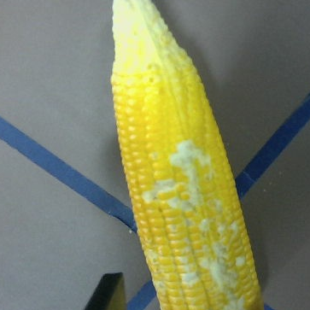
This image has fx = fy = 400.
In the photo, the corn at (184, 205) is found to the left of the gripper.
